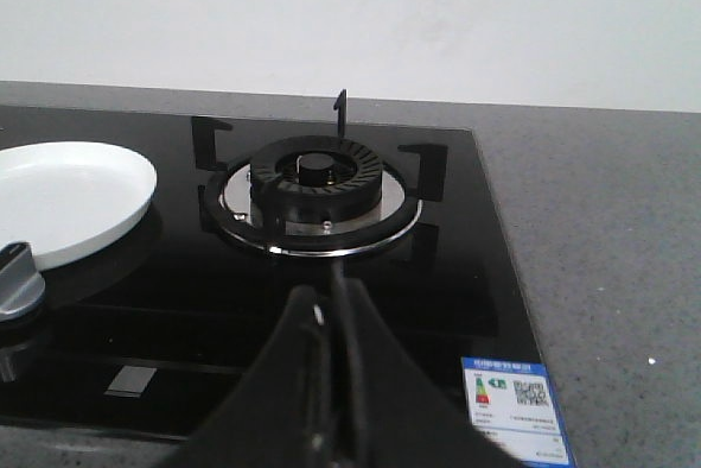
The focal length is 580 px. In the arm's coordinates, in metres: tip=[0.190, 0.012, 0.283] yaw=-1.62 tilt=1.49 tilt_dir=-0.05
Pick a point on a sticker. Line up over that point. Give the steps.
Sticker: at (512, 396)
Going straight down, the gripper lands: below the picture
Offset right in the picture: about 0.094 m
Offset up in the picture: about 0.136 m
Picture right, in the arm's axes = (cos(yaw), sin(yaw)) = (cos(-1.62), sin(-1.62)) = (-0.049, -0.999)
Picture up, in the arm's axes = (-sin(yaw), cos(yaw)) = (0.999, -0.049)
Move = offset right * picture right + offset up * picture up = 0.094 * (-0.049, -0.999) + 0.136 * (0.999, -0.049) = (0.131, -0.101) m
Goal = tip + move = (0.190, 0.012) + (0.131, -0.101) = (0.321, -0.089) m
Length of the move = sqrt(0.131^2 + (-0.101)^2) = 0.165 m
Already lined up (within 0.02 m)? 0.165 >= 0.02, so no
